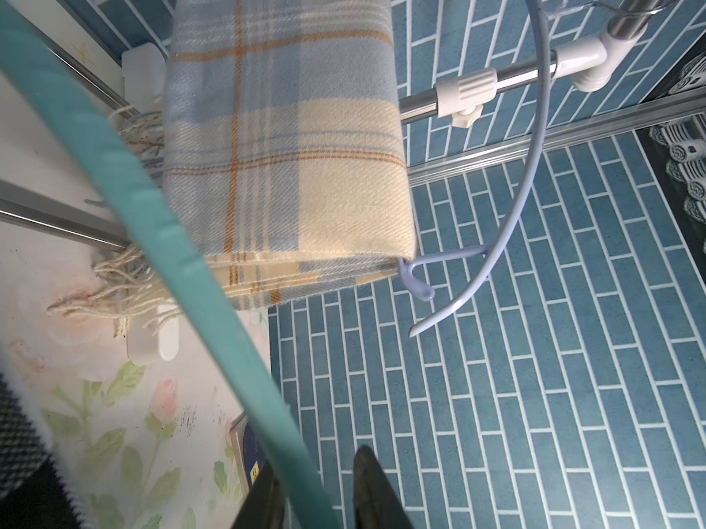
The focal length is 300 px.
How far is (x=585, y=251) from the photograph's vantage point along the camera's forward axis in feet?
2.122

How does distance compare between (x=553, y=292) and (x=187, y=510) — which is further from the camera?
(x=553, y=292)

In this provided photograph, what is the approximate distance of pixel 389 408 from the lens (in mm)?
630

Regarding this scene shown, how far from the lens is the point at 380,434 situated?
2.032 ft

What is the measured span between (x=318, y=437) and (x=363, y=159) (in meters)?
0.609

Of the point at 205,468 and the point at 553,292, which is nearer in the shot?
the point at 205,468

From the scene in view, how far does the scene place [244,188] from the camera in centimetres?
22.3

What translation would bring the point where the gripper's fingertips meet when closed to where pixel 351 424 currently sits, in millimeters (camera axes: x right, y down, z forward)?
(4, 274, 543)

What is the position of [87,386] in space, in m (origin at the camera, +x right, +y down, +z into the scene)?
(-0.259, 0.111, 0.254)

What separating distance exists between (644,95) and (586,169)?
0.143m

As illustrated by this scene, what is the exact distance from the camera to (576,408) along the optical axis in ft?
1.890

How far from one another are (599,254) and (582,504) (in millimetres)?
426

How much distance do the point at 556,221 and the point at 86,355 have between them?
811 mm

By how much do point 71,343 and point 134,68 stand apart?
32.9 cm

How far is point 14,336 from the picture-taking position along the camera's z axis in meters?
0.207

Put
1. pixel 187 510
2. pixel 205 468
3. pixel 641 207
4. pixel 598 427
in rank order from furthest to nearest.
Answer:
pixel 641 207 → pixel 598 427 → pixel 205 468 → pixel 187 510

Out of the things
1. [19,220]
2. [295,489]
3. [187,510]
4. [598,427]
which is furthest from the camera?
[598,427]

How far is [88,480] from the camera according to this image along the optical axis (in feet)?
0.775

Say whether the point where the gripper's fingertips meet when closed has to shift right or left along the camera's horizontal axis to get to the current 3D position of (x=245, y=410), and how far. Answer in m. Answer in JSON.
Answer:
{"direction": "left", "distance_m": 0.018}

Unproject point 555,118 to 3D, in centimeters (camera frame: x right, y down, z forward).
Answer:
(40.9, -27.8, 68.2)

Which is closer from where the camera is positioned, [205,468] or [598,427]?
[205,468]

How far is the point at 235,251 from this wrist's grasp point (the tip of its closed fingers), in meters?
0.158

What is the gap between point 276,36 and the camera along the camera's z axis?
251 millimetres

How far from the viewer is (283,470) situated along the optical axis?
73 mm

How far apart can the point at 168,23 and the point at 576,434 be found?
879 mm

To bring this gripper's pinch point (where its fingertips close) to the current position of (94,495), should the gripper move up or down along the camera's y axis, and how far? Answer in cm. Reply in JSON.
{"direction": "down", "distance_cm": 14.6}

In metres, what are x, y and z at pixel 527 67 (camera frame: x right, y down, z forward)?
(0.148, -0.159, 0.287)
